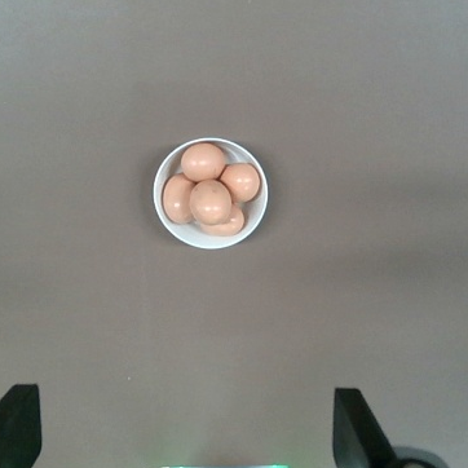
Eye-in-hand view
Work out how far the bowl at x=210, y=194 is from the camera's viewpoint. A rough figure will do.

510 millimetres

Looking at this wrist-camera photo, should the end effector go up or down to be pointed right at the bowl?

up

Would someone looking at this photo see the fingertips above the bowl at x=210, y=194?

no

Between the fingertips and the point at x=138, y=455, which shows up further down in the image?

the point at x=138, y=455

